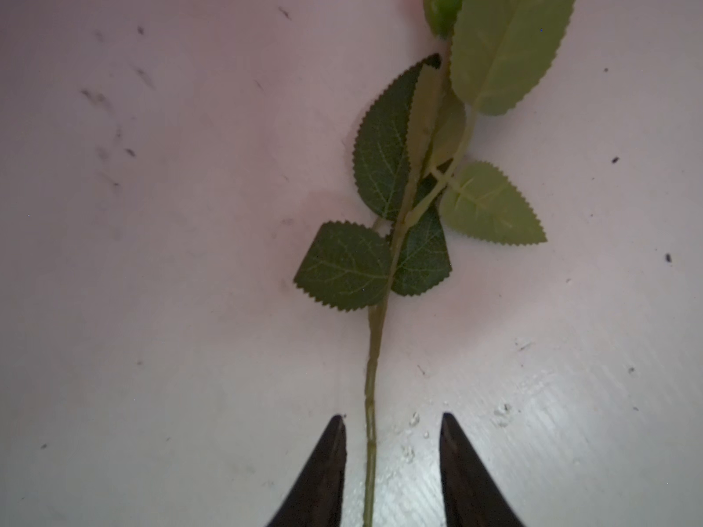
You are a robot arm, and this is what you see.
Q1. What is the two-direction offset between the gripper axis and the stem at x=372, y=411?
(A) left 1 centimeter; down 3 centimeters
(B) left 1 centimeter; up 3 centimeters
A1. (A)

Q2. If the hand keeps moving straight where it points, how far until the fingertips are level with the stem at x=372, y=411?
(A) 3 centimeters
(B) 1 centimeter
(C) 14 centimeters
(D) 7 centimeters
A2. (A)

